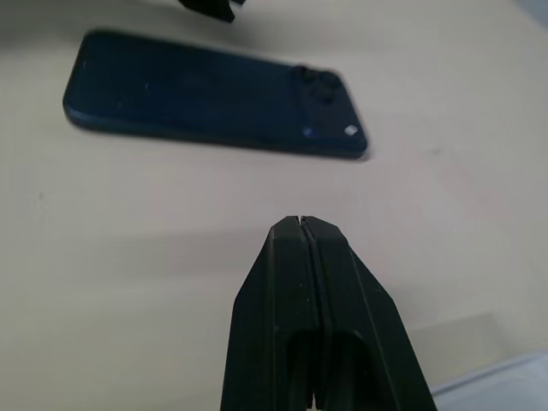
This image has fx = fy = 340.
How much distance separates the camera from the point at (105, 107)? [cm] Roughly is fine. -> 16 cm
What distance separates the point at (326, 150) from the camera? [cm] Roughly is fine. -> 19 cm
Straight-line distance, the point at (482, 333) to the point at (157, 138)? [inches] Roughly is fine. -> 7 in
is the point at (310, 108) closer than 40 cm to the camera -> yes
